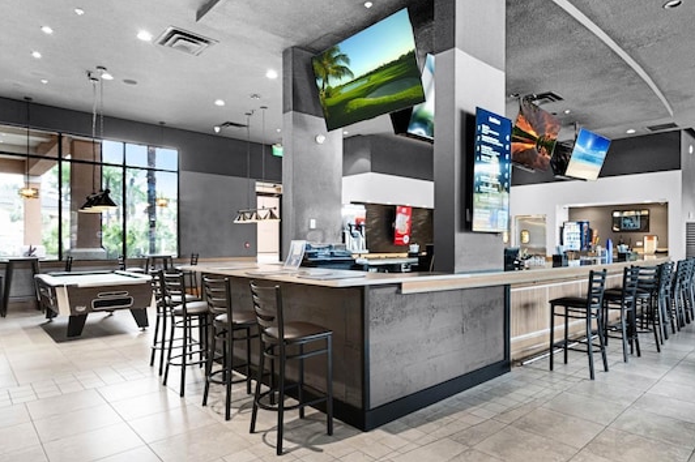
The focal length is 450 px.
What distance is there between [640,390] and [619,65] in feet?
15.5

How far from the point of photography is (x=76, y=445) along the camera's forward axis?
317 centimetres

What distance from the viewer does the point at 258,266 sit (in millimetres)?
5160

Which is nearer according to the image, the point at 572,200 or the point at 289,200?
the point at 289,200

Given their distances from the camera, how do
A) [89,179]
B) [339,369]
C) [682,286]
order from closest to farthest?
[339,369], [682,286], [89,179]

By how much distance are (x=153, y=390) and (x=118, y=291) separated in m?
2.76

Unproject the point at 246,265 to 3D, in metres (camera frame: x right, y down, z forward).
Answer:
(-1.21, 0.42, 5.43)

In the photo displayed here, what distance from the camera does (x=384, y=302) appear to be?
3.41 meters

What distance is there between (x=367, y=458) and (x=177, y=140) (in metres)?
10.5

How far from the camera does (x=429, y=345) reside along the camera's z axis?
3749mm

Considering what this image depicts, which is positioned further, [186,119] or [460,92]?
[186,119]

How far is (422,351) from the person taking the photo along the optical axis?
12.1ft

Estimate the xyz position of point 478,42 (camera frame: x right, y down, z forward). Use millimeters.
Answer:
(1290, -1848, 4381)

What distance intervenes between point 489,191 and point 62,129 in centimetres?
954

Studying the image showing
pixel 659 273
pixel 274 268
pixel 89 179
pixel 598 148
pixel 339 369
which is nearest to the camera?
pixel 339 369

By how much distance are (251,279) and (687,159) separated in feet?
37.6

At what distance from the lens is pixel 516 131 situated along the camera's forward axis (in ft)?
22.6

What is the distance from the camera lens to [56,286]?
20.5 feet

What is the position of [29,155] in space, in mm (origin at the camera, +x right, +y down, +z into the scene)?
(-6626, -1560, 9640)

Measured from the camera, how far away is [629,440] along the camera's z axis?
9.92 feet

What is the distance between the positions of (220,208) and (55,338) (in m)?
6.13

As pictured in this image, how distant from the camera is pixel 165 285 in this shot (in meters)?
4.71

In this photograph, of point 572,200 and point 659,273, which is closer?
point 659,273
